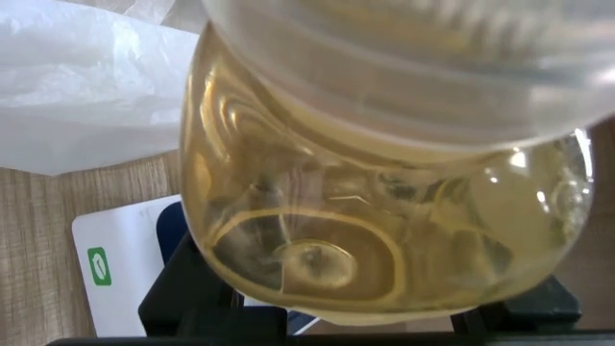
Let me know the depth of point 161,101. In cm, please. 13.0
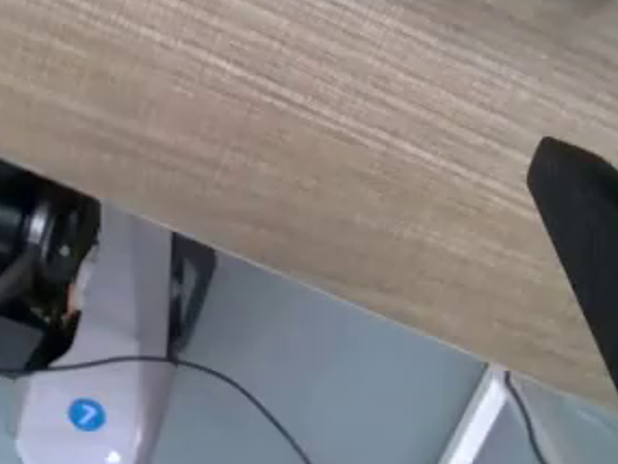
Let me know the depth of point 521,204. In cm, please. 28.4
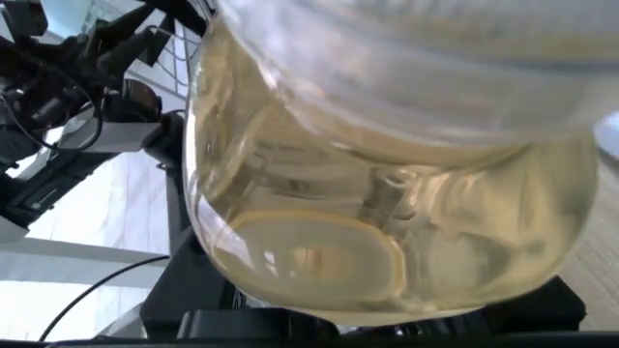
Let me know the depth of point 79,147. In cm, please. 40.6
